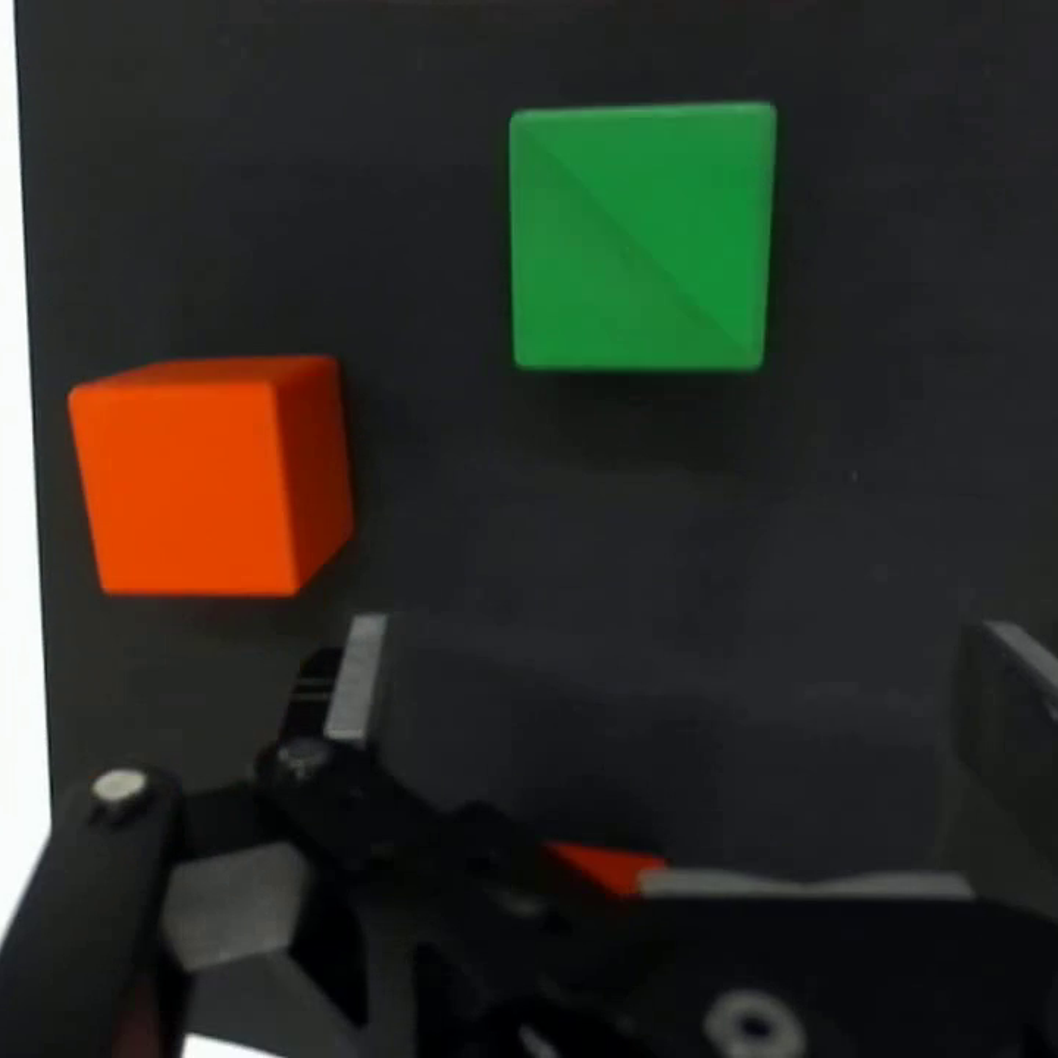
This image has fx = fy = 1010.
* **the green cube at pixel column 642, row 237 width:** 0.05 m
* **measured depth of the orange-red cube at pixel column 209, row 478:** 0.22 m
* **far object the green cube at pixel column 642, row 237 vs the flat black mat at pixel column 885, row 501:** the flat black mat
